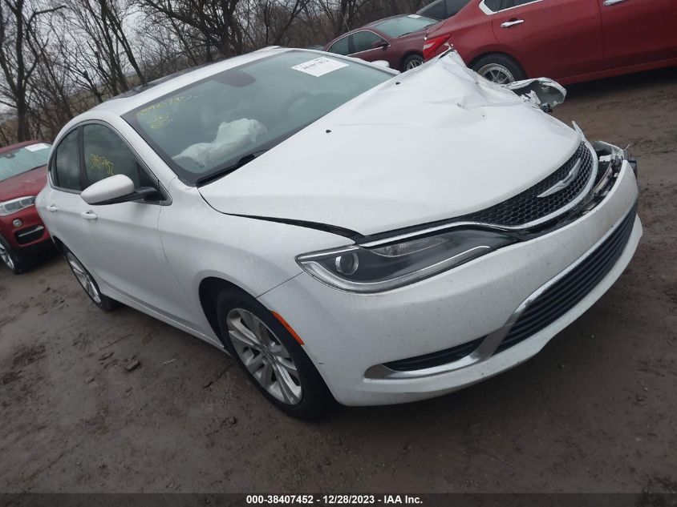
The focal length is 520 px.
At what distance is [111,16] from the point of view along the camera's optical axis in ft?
64.7

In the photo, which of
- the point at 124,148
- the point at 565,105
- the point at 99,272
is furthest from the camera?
the point at 565,105

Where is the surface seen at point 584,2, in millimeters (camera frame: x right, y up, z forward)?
(2570, 2624, 5463)

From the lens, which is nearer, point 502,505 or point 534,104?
point 502,505

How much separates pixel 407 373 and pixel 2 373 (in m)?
3.49

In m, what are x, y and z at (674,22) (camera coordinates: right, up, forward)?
(3.22, 2.21, 5.00)

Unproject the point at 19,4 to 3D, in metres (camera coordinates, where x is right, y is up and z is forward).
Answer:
(-10.11, 7.91, 16.55)

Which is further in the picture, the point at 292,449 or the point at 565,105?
the point at 565,105

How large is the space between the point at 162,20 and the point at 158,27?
52.5 inches

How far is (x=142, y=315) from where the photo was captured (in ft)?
13.9

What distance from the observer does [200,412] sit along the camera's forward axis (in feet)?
9.21

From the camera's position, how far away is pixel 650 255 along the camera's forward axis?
2.98m

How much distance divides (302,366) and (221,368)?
116cm

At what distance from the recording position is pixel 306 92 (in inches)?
122

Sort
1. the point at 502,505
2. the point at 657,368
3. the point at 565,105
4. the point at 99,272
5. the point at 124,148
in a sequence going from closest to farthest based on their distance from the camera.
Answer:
the point at 502,505, the point at 657,368, the point at 124,148, the point at 99,272, the point at 565,105

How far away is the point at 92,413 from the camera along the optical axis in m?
3.09

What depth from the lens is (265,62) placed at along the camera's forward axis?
3445mm

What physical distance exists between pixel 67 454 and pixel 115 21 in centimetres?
2107

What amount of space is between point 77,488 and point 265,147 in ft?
6.24

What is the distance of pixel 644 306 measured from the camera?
2.60 metres

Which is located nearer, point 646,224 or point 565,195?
point 565,195

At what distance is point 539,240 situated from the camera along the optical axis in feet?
6.13

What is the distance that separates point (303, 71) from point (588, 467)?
2669mm
